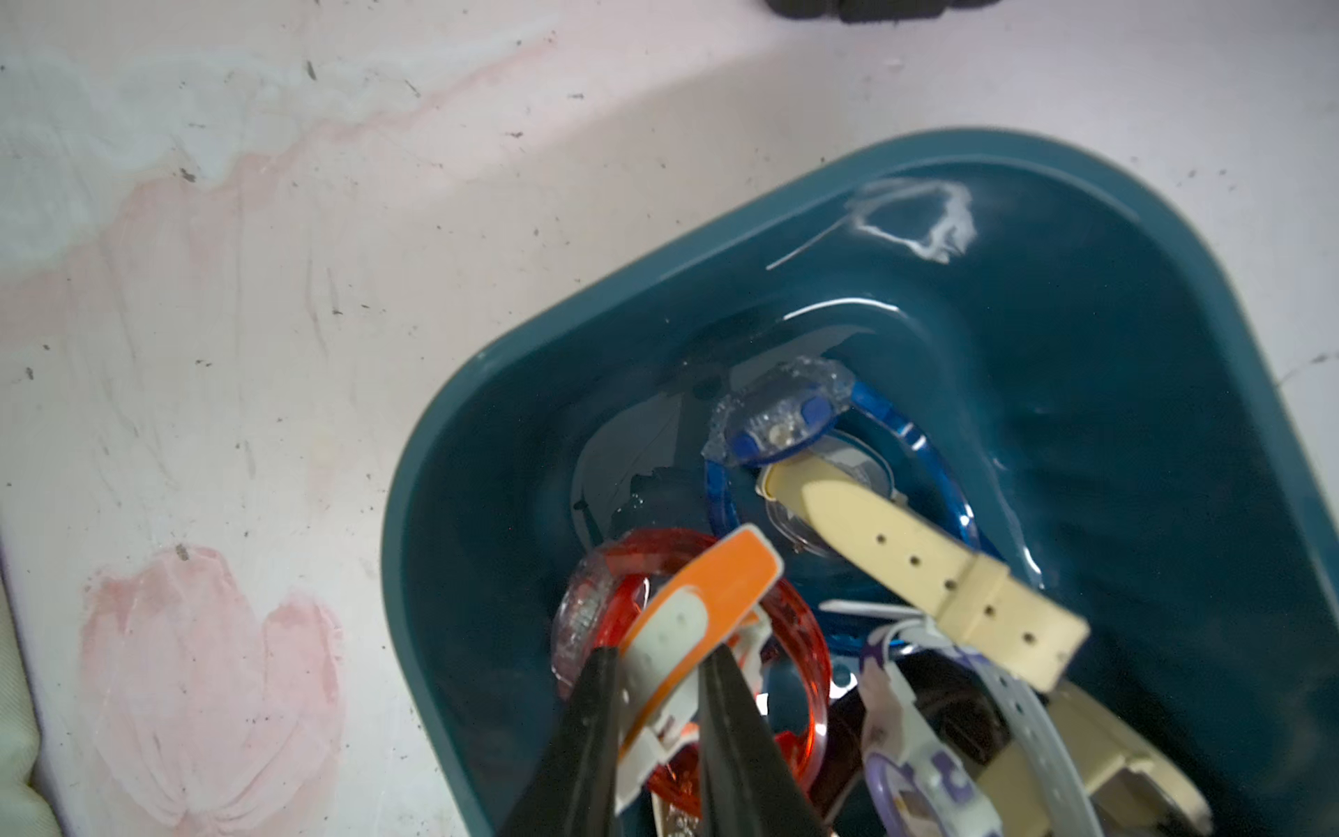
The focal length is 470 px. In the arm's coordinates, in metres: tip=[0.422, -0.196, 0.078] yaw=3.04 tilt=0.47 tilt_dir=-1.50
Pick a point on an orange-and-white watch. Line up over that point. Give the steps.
Orange-and-white watch: at (696, 602)
Spot straight below the gripper: (660, 673)
Gap right in the picture ≈ 0.007 m
Gap up in the picture ≈ 0.017 m
Picture right, in the arm's axes = (cos(yaw), sin(yaw)) = (cos(3.04), sin(3.04)) = (-0.995, 0.101)
Picture up, in the arm's axes = (-sin(yaw), cos(yaw)) = (-0.101, -0.995)
Move = gap right * picture right + gap up * picture up = 0.007 * (-0.995, 0.101) + 0.017 * (-0.101, -0.995) = (-0.009, -0.016) m
Goal = tip + move = (0.422, -0.196) + (-0.009, -0.016) = (0.413, -0.212) m
Length of the move = sqrt((-0.009)^2 + (-0.016)^2) = 0.018 m
Lined up before the move (within 0.02 m)? 0.018 < 0.02, so yes
